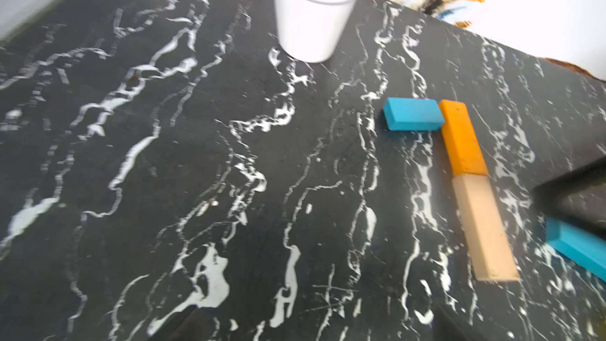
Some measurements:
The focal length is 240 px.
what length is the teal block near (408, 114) Around 0.064 metres, longest side.
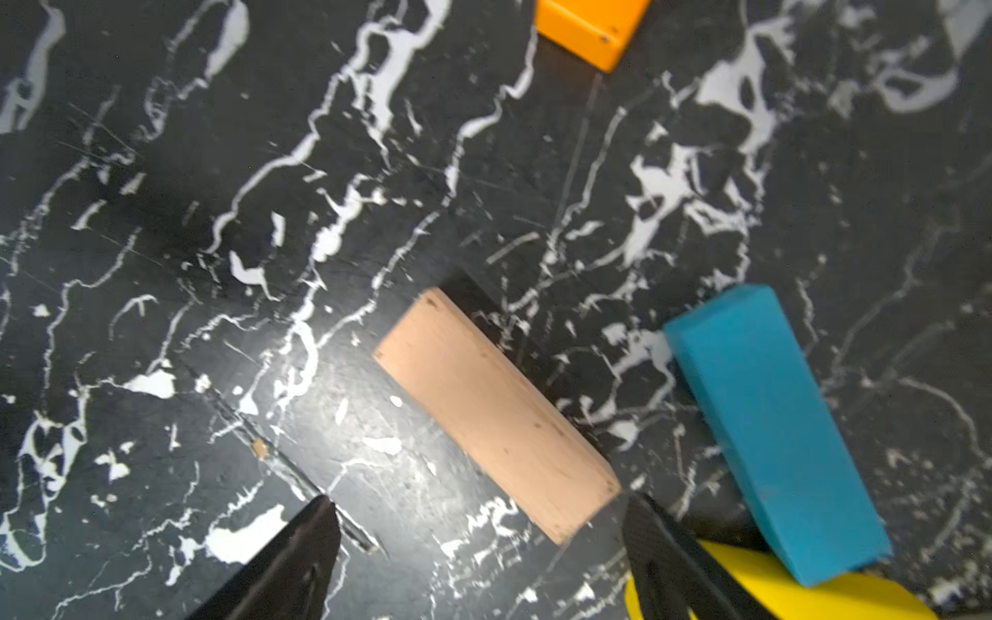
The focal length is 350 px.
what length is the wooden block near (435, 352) Around 0.089 metres, longest side.
